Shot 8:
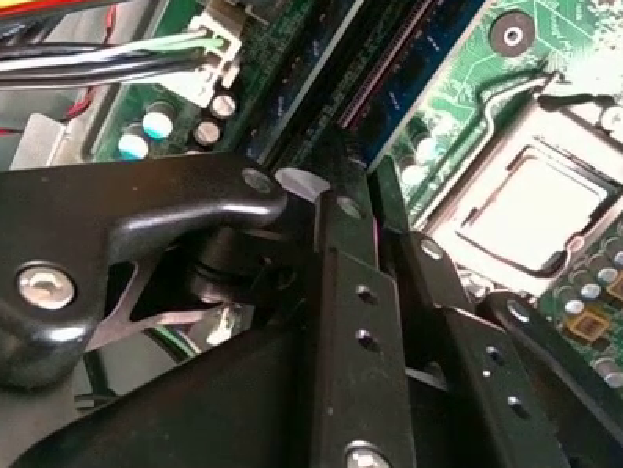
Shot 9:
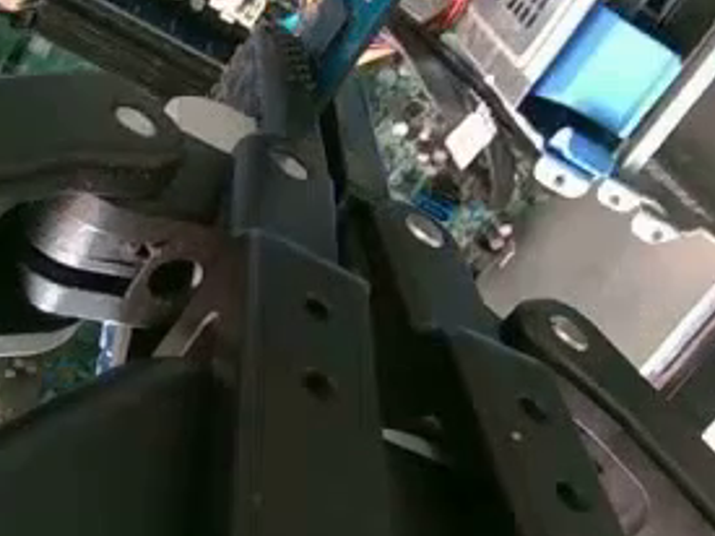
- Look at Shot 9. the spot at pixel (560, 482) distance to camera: 0.09 m
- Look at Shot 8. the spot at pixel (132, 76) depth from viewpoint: 0.12 m
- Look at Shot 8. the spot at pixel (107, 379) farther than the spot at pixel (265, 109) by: 0.08 m
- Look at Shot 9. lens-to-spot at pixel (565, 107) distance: 0.30 m
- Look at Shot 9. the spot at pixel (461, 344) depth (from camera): 0.11 m
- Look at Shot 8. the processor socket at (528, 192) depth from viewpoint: 0.18 m
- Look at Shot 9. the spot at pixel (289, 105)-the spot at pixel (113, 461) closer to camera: The spot at pixel (113, 461)
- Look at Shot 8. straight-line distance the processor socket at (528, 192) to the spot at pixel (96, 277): 0.14 m
